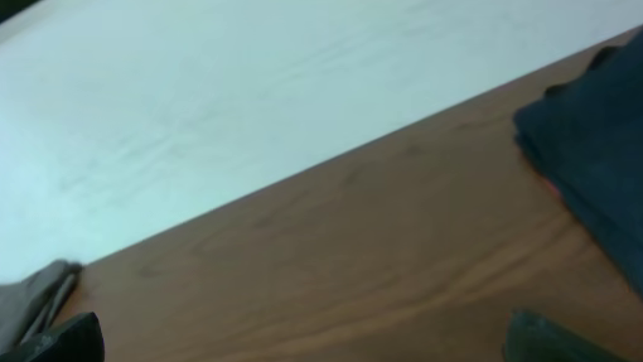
- the point at (609,314) camera range: 0.27 meters
- farther from camera (the point at (397,331) vs the point at (35,322)): the point at (35,322)
- the point at (468,106) ↔ the point at (594,138) distance: 0.22 meters
- the point at (386,165) range from camera: 0.55 meters
- camera proximity the point at (468,106) vs the point at (594,138): the point at (594,138)
